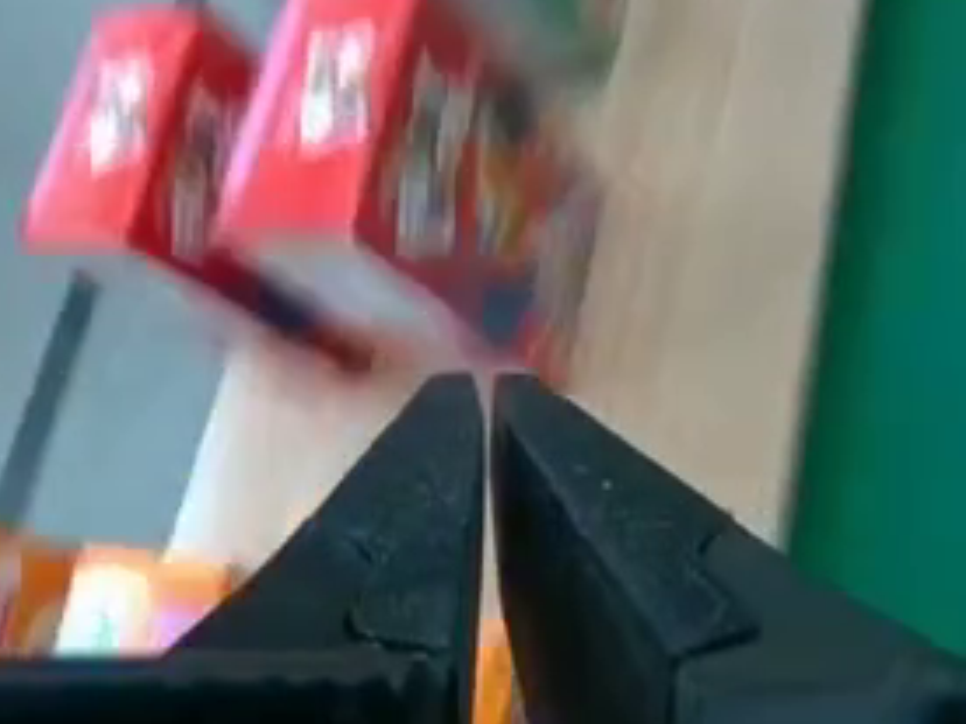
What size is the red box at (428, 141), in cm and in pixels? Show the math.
True size: about 8.7 cm
Opposite edges: (375, 338), (464, 11)
Size in the image = sqrt((464 - 375)^2 + (338 - 11)^2) = 339 px
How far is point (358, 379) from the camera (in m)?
0.371
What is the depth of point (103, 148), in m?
0.295
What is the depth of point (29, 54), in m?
2.073
